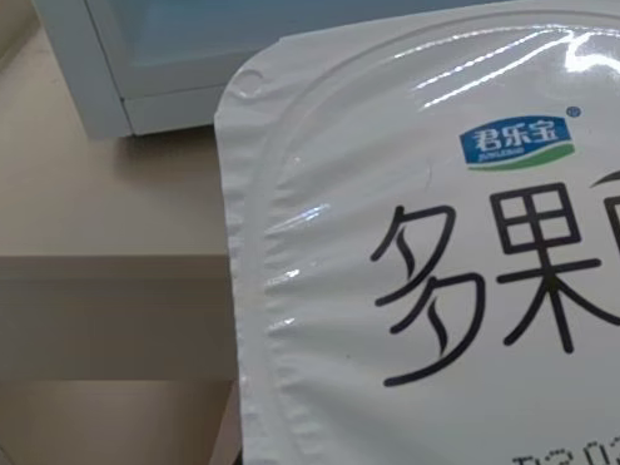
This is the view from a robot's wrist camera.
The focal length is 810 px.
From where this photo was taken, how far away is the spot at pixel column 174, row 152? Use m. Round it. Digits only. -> 0.45
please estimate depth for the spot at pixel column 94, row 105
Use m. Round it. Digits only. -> 0.43
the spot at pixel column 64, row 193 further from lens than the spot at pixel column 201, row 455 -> Nope.
